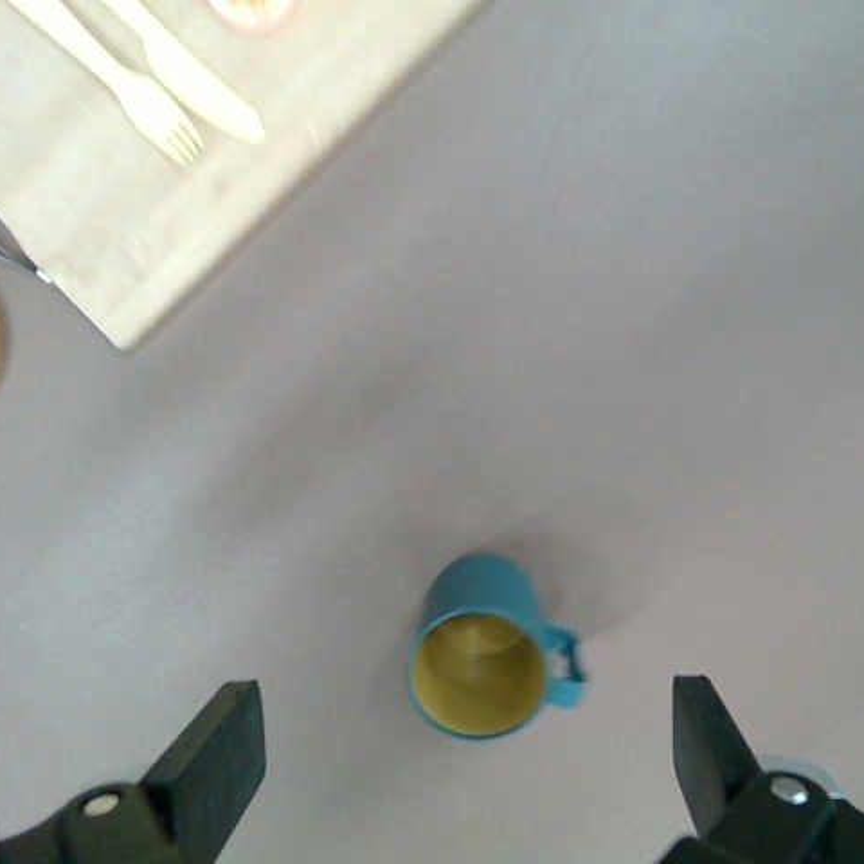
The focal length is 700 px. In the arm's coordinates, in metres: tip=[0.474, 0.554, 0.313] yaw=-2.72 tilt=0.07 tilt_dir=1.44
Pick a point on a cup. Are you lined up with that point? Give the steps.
Cup: at (483, 670)
Going straight down, the gripper lands at: (508, 447)
Offset right in the image ≈ -0.016 m
Offset up in the image ≈ -0.136 m
Image right, in the arm's axes = (cos(yaw), sin(yaw)) = (cos(-2.72), sin(-2.72)) = (-0.912, -0.409)
Image up, in the arm's axes = (-sin(yaw), cos(yaw)) = (0.409, -0.912)
Move = offset right · image right + offset up · image up = -0.016 · (-0.912, -0.409) + (-0.136) · (0.409, -0.912) = (-0.041, 0.131) m
Target = tip + move = (0.474, 0.554) + (-0.041, 0.131) = (0.433, 0.685) m
Distance to move = √((-0.041)² + 0.131²) = 0.137 m
Lined up (within 0.02 m)? 0.137 ≥ 0.02, so no
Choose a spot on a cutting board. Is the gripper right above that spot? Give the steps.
Cutting board: at (126, 229)
Going straight down, the gripper lands at: (508, 447)
Offset right in the image ≈ -0.229 m
Offset up in the image ≈ 0.140 m
Image right, in the arm's axes = (cos(yaw), sin(yaw)) = (cos(-2.72), sin(-2.72)) = (-0.912, -0.409)
Image up, in the arm's axes = (-sin(yaw), cos(yaw)) = (0.409, -0.912)
Move = offset right · image right + offset up · image up = -0.229 · (-0.912, -0.409) + 0.140 · (0.409, -0.912) = (0.266, -0.034) m
Target = tip + move = (0.474, 0.554) + (0.266, -0.034) = (0.740, 0.520) m
Distance to move = √(0.266² + (-0.034)²) = 0.268 m
Lined up (within 0.02 m)? 0.268 ≥ 0.02, so no
